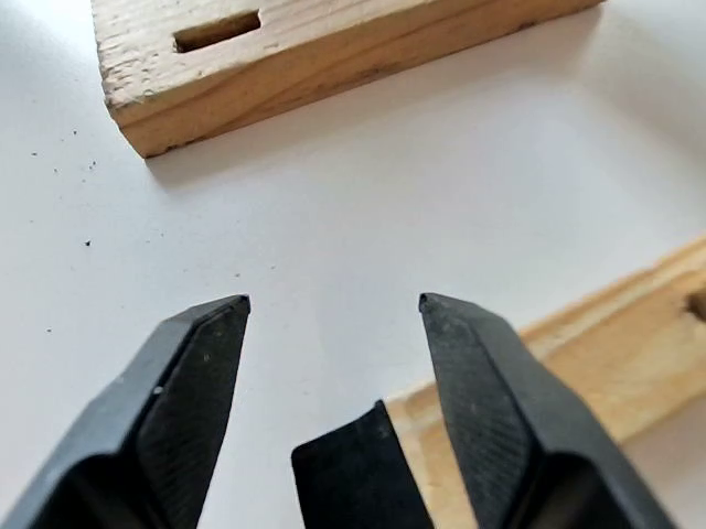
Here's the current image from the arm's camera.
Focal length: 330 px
Distance from camera to the surface at (33, 176) minus distance to the surface at (423, 273): what is it? 2.3 centimetres
Distance from camera to the surface at (267, 108) minus distance to the surface at (310, 317): what is it? 2.7 centimetres
How far is the surface at (267, 108) to the surface at (423, 273)? 9.5 centimetres
